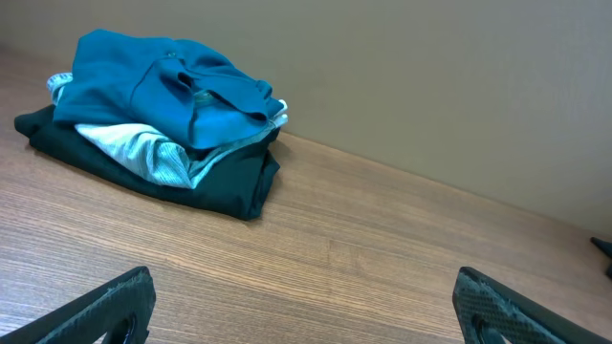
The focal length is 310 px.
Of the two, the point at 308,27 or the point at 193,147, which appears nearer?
the point at 193,147

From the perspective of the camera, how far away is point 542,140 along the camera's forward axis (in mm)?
610

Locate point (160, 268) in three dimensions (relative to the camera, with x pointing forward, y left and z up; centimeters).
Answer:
(27.7, 13.2, -8.5)

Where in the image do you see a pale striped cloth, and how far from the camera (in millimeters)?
[152,152], 324 millimeters

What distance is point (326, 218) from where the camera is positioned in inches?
16.72

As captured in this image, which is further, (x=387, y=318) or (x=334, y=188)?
(x=334, y=188)

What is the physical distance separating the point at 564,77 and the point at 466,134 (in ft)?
0.600

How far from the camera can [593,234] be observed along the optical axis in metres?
0.710

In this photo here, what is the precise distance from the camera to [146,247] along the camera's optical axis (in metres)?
0.290

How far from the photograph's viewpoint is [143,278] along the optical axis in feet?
0.295

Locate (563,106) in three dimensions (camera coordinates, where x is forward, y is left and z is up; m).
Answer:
(0.573, -0.480, 0.124)

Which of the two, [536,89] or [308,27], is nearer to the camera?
[308,27]

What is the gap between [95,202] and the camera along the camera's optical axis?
31.5 cm

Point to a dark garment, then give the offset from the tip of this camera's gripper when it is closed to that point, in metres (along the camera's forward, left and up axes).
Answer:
(229, 177), offset (0.272, 0.090, 0.029)

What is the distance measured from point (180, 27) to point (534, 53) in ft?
1.999

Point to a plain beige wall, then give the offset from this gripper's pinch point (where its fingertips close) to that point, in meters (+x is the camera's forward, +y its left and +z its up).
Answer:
[459,86], offset (0.467, -0.279, 0.191)

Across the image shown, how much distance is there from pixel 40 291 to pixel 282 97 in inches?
17.86

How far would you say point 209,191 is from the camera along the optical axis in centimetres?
34.8

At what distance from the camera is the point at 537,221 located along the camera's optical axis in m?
0.671

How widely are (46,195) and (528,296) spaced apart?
0.597 metres
